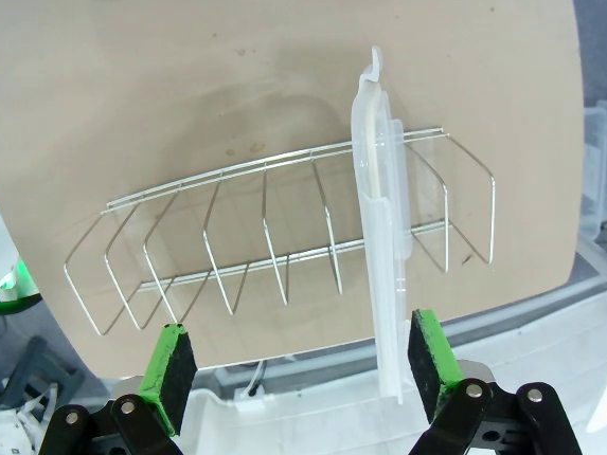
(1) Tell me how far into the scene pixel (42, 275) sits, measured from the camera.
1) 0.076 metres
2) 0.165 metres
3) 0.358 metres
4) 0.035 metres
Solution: 3
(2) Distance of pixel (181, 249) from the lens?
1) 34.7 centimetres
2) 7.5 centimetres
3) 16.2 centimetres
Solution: 1
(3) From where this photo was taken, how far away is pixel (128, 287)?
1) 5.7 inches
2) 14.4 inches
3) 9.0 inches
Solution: 2
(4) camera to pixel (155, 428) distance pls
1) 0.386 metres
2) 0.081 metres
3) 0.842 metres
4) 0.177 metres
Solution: 2
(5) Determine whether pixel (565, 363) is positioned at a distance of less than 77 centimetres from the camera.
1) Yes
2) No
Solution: 2
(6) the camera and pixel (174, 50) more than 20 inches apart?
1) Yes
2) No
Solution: 2
